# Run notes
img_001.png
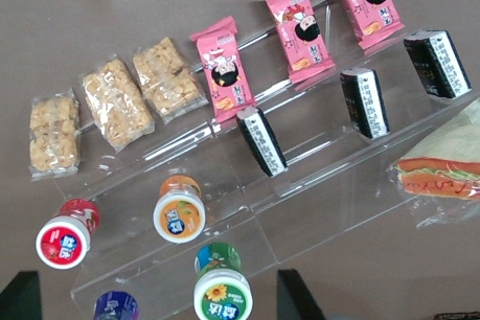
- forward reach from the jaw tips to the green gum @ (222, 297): 204 mm.
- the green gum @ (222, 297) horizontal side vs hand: Right.
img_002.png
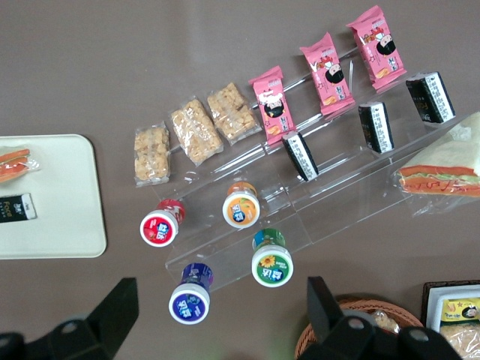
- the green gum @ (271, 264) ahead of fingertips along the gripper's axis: 213 mm.
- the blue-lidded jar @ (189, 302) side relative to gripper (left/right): Left.
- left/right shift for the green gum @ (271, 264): Right: 46 mm.
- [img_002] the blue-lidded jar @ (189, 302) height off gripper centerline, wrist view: Down: 143 mm.
